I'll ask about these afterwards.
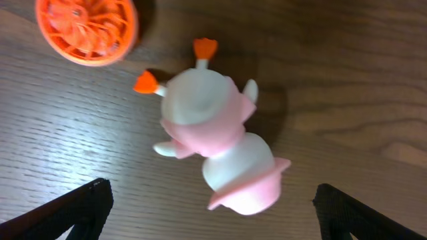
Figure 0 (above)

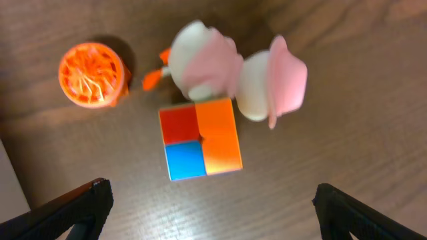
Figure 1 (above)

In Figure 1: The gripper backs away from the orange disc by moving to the right.
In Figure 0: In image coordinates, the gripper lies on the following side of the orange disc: right.
